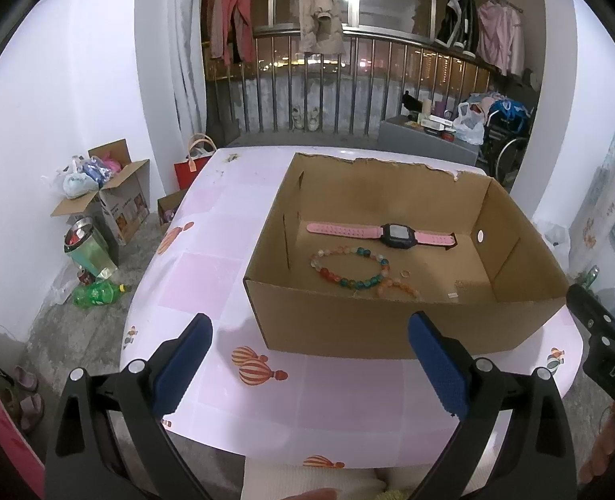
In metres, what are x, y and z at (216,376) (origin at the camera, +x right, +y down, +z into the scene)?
(-0.091, 0.126, 0.211)

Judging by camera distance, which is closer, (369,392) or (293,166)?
(369,392)

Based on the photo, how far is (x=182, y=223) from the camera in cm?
39.4

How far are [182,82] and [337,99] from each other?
1480 millimetres

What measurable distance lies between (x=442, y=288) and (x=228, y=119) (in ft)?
8.076

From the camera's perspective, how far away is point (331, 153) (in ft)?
1.906

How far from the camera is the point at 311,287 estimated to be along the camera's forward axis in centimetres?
29.6

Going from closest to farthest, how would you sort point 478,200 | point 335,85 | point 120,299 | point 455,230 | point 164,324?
point 164,324, point 478,200, point 455,230, point 120,299, point 335,85

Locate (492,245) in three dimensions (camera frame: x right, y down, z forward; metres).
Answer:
(0.271, -0.007, 0.288)

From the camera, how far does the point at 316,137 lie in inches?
81.22

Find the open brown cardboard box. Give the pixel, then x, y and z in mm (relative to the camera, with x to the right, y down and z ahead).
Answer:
(389, 325), at (63, 58, 176)

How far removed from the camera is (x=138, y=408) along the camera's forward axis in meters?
0.044

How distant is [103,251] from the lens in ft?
2.749

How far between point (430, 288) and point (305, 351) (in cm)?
17.8

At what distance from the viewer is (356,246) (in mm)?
345

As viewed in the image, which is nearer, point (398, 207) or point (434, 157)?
point (398, 207)

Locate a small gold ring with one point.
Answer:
[405, 273]

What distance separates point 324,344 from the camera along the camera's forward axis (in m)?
0.208

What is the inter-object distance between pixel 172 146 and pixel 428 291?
136.8cm
